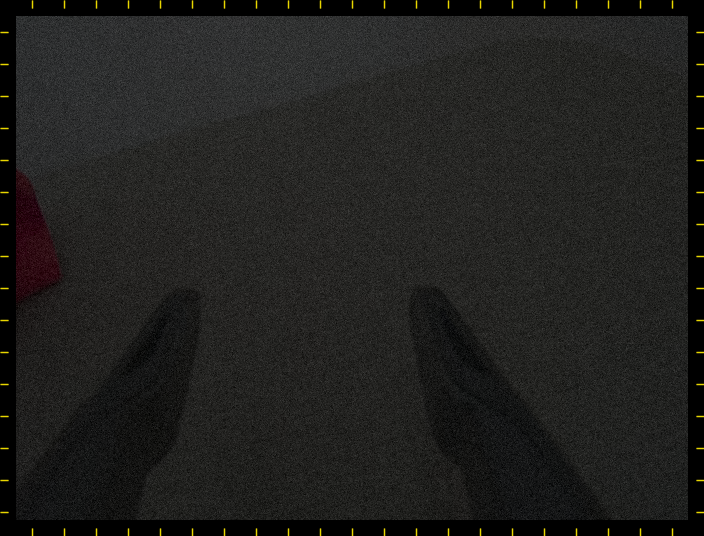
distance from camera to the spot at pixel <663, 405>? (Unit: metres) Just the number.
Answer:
0.157
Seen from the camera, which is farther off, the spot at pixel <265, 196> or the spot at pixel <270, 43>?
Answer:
spot at pixel <270, 43>
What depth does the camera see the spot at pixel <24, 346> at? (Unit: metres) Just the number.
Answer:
0.205
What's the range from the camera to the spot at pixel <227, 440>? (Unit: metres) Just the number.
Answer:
0.164
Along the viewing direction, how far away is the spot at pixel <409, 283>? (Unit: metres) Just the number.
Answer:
0.202
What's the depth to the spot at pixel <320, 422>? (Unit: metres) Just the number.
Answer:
0.165
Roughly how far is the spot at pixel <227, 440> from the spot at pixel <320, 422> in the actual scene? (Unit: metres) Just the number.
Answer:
0.029
